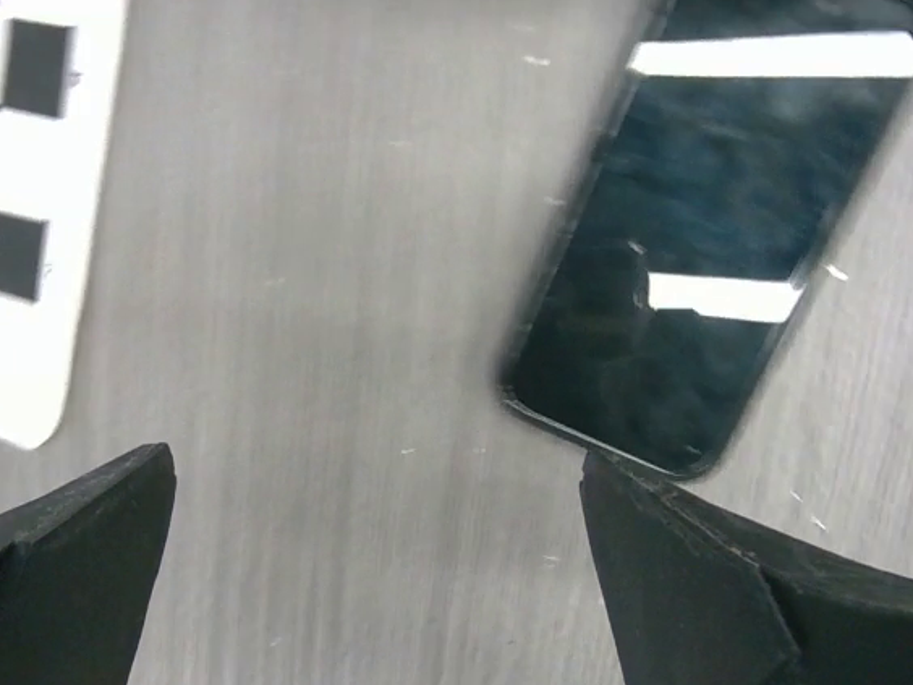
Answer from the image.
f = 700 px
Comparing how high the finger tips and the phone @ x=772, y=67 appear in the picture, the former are lower.
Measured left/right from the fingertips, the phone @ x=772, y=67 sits 11.7 centimetres right.
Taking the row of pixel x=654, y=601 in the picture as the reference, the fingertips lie above it.
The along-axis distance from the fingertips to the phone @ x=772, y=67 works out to 12.0 centimetres.
